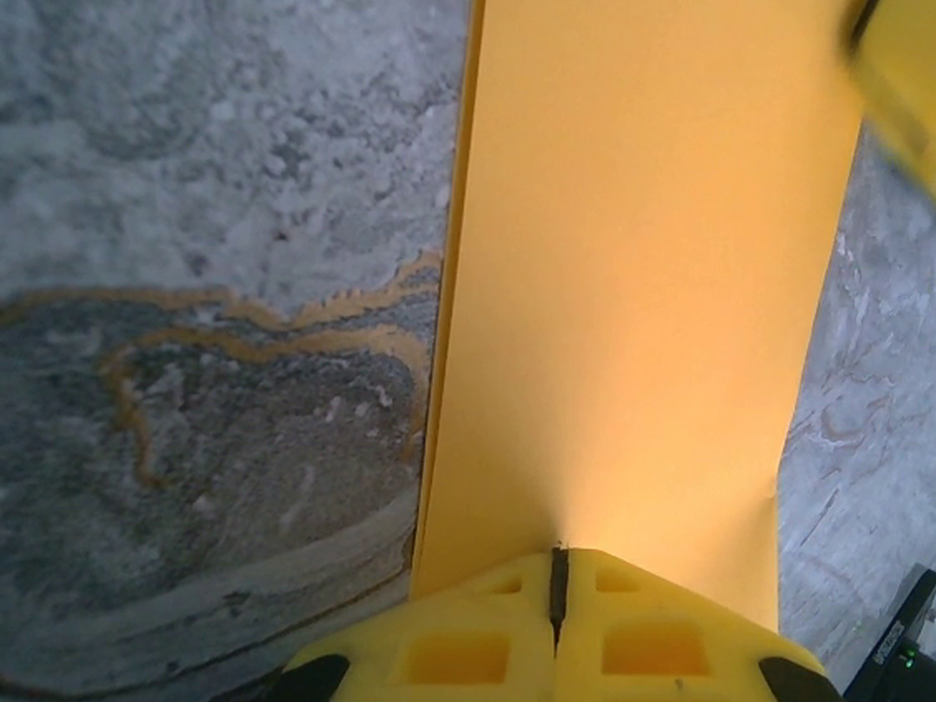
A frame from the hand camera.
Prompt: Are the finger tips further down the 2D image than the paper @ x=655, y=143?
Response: Yes.

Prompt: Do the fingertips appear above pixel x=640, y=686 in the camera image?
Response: Yes.

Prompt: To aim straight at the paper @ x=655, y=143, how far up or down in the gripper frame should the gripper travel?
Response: A correction of 6.0 centimeters up.

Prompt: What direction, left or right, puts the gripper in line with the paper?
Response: Right, no doubt.

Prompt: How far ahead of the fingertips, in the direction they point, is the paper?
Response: Looks like 1.1 centimeters.

